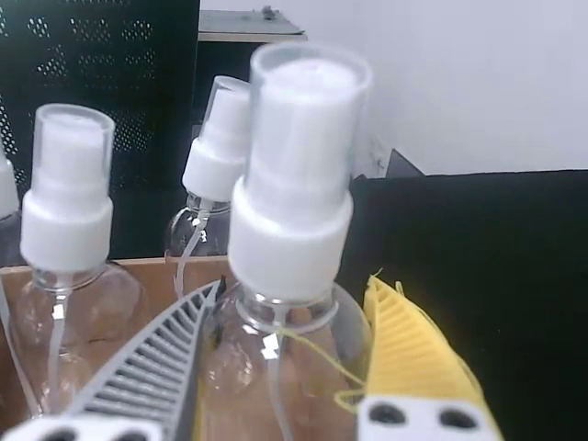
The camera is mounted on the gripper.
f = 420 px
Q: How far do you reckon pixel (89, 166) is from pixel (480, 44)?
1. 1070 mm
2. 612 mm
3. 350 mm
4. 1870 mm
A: 1
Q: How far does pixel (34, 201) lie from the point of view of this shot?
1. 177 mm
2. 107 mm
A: 2
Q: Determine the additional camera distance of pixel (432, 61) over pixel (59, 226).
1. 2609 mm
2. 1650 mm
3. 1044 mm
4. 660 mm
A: 3
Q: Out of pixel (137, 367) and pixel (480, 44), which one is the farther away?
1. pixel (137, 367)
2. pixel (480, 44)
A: 2
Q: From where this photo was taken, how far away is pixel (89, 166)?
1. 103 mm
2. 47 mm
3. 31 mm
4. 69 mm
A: 1
